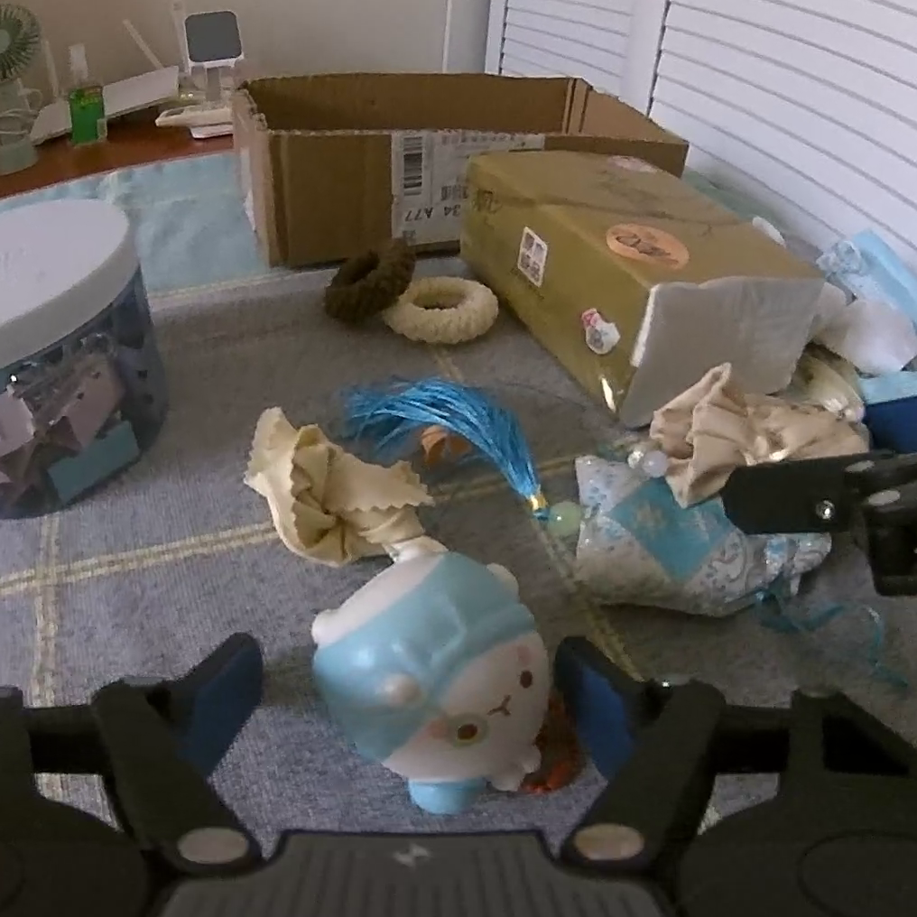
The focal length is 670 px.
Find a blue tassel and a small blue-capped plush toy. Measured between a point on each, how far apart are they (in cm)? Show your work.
Blue tassel: pixel (385, 417), depth ≈ 21.7 cm
Small blue-capped plush toy: pixel (430, 665), depth ≈ 11.7 cm
Difference in the image plane ≈ 5.6 cm
Depth difference = 21.7 - 11.7 = 10.0 cm
Distance = √(difference in the image plane² + depth difference²) = √(5.6² + 10.0²) = 11.5 cm
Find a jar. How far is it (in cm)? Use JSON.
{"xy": [10, 344], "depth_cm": 15.4}
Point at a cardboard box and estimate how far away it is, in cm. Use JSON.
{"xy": [646, 287], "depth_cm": 19.0}
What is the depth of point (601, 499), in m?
0.185
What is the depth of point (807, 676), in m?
0.159
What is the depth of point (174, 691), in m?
0.100
